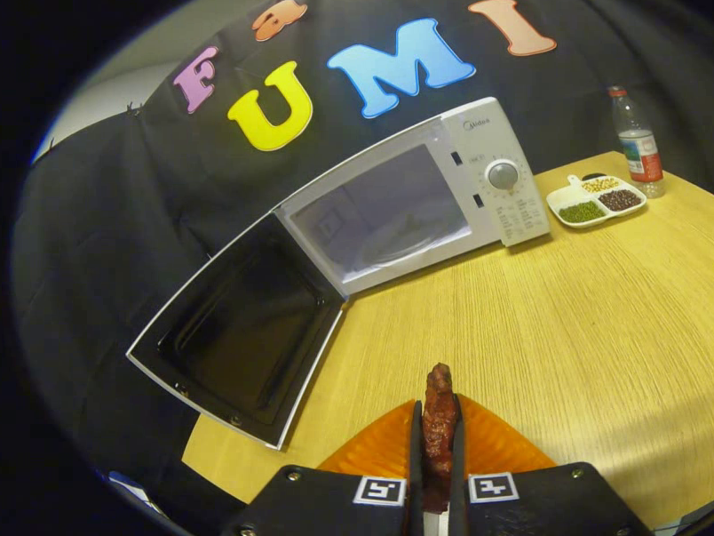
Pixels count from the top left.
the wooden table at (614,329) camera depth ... 191 mm.
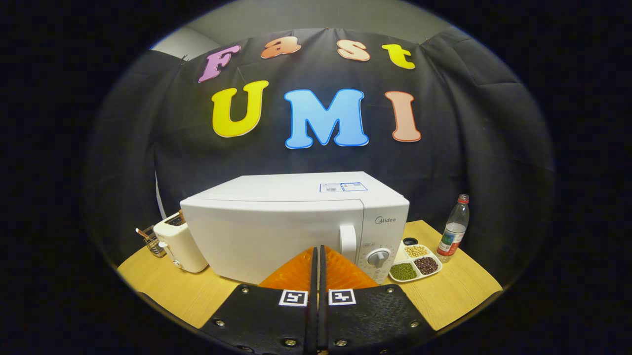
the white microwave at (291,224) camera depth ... 207 mm.
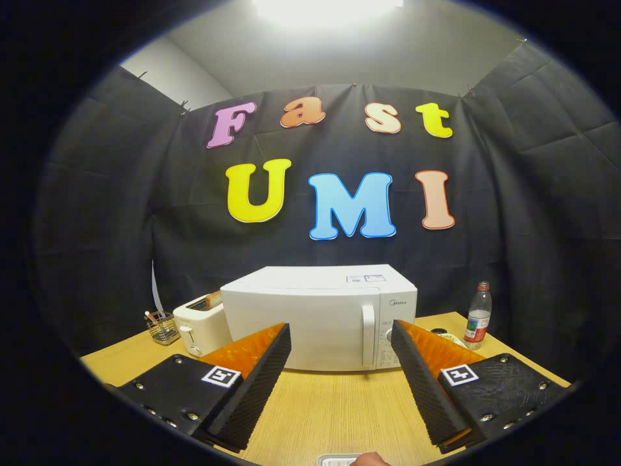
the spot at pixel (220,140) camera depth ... 942 mm.
